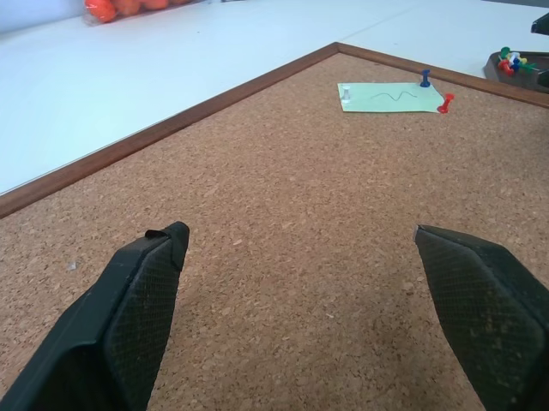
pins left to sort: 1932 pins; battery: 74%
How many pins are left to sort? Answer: There are 1932 pins left to sort.
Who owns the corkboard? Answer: Can't tell from the photo.
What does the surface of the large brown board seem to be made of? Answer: It seems to be made of cork.
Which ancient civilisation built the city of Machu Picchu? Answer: The Inca built Machu Picchu.
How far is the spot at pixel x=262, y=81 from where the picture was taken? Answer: 29.2 centimetres.
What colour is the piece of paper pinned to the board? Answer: The paper is light green.
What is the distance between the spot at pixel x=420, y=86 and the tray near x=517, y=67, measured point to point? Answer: 9.5 centimetres.
